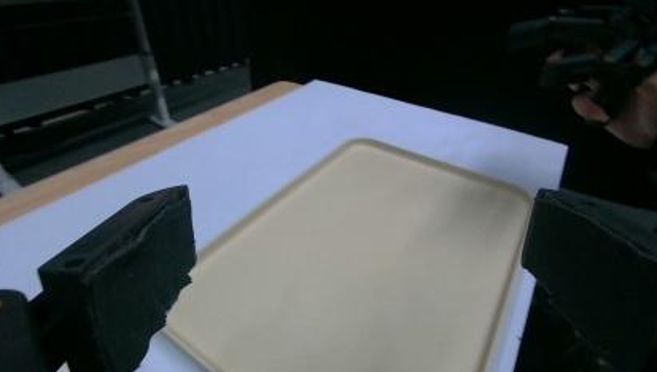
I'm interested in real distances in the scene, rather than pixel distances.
The vector from the point at 328,147 to the point at 27,182 has a length of 158.0 centimetres.
A string stretched from the point at 263,186 to the point at 256,317 would measure 19.0 centimetres.
Seen from the camera, the point at 7,139 lies at a depth of 171.9 centimetres.
The point at 256,317 has a depth from the camera of 29.1 centimetres.
